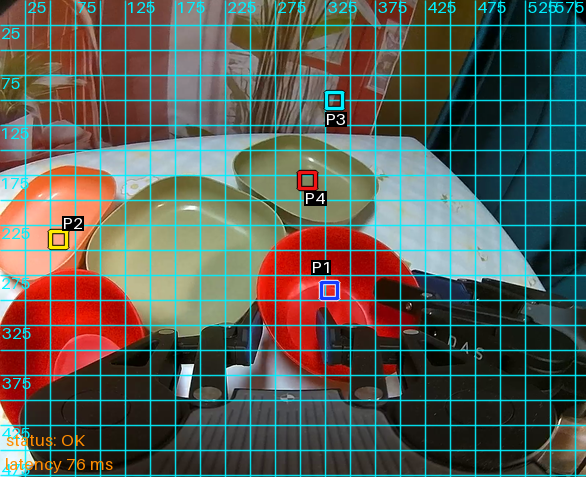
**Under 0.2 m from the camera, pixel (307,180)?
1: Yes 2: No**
2: No

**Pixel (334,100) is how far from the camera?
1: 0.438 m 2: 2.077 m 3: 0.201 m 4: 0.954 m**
1: 0.438 m

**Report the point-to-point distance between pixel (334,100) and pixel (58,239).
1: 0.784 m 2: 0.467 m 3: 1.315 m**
2: 0.467 m

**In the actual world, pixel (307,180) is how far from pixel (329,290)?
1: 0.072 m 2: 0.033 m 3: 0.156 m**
3: 0.156 m

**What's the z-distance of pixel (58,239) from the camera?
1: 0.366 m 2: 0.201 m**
2: 0.201 m

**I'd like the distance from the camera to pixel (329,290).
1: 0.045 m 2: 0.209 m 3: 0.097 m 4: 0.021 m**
2: 0.209 m

